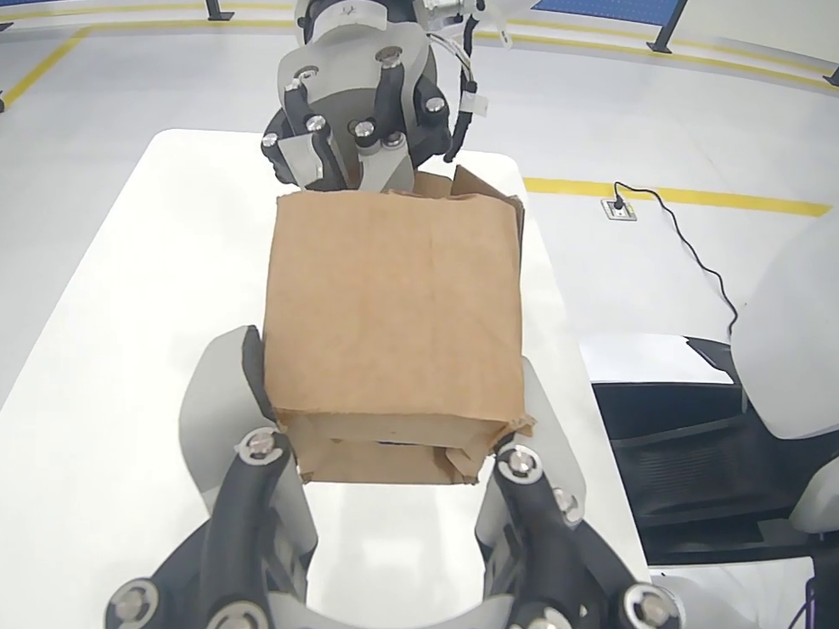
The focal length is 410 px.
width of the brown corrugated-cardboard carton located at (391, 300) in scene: 6.7 centimetres
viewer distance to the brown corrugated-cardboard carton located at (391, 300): 10.4 centimetres
